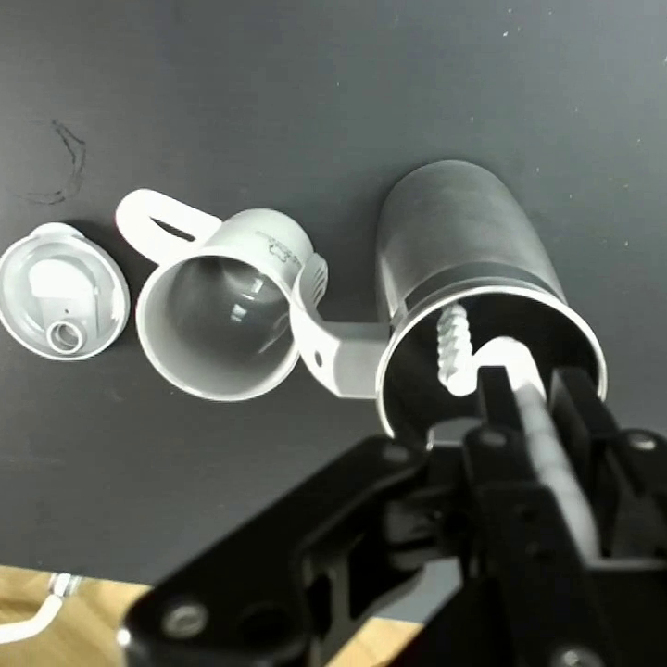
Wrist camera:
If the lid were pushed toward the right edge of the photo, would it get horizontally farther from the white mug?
no
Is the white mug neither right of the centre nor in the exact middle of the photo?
yes
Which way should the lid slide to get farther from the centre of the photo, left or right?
left
